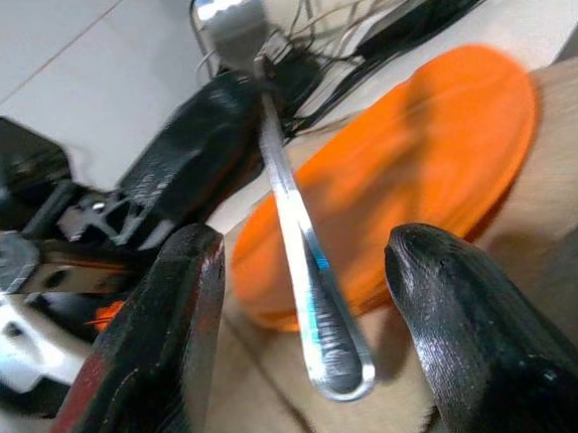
**Does the surface at (444, 55) sit beyond the 54 centimetres mark from the camera? (yes/no)**
No

**Looking at this photo, is the surface at (423, 153) or the surface at (286, 53) farther from where the picture was taken?**
surface at (286, 53)

**How much farther into the scene does the surface at (391, 17) lie than the surface at (104, 289) (cm)? Just the number.**
33.2

**the surface at (527, 54) further than 10 centimetres from cam
(yes/no)**
Yes

**Distance of the surface at (391, 17) relative to the surface at (188, 350) (cm)? Just the number.**
48.8

